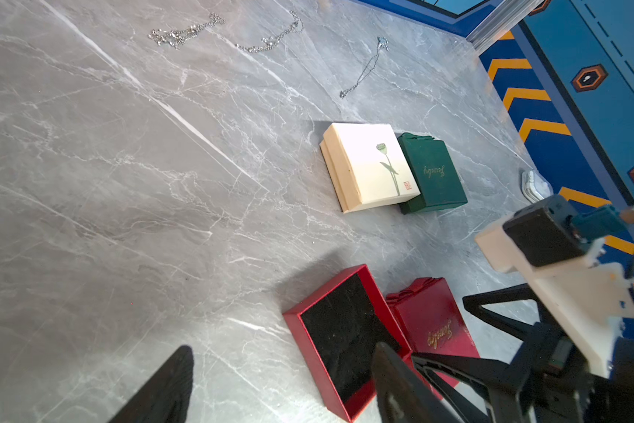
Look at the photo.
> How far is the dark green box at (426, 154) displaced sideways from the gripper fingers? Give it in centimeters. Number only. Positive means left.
-17.7
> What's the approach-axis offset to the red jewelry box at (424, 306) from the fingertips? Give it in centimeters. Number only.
12.3
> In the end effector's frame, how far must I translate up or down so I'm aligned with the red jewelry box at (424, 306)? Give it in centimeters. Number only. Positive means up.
-10.1
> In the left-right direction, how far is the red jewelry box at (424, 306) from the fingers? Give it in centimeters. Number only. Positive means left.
-14.1
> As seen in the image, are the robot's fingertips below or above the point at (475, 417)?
above
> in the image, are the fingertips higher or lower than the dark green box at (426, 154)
lower
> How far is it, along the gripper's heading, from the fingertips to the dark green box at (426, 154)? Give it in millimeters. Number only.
248
